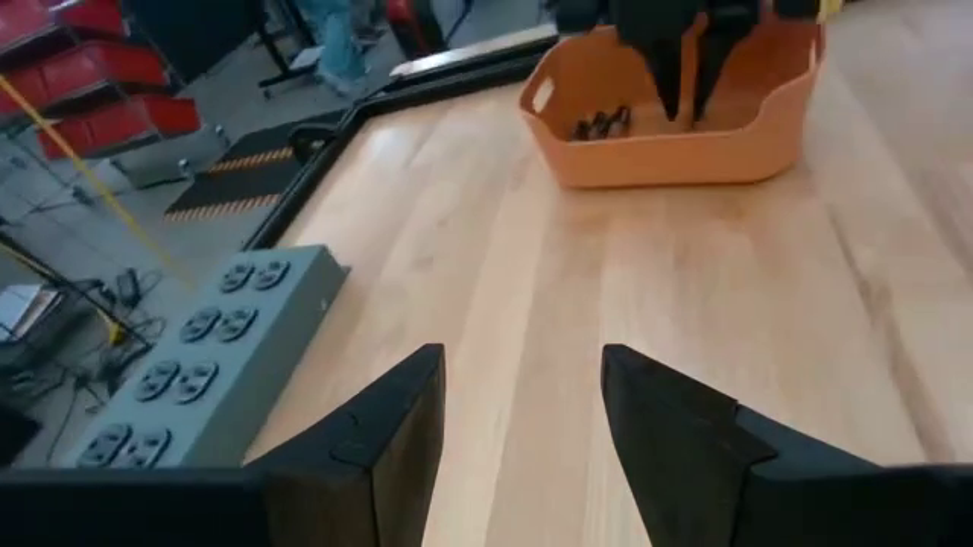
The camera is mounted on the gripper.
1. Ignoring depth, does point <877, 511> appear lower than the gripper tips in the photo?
yes
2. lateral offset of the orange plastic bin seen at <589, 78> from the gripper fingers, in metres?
0.076 metres right
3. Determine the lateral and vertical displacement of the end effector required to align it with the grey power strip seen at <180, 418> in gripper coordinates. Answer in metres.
0.210 metres left; 0.136 metres down
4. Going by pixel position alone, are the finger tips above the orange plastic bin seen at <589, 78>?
no
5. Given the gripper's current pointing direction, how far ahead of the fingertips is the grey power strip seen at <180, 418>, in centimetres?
16.6 centimetres
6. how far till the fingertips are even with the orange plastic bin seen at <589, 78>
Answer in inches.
14.6 inches
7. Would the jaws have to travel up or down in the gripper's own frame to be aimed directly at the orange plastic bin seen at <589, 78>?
up
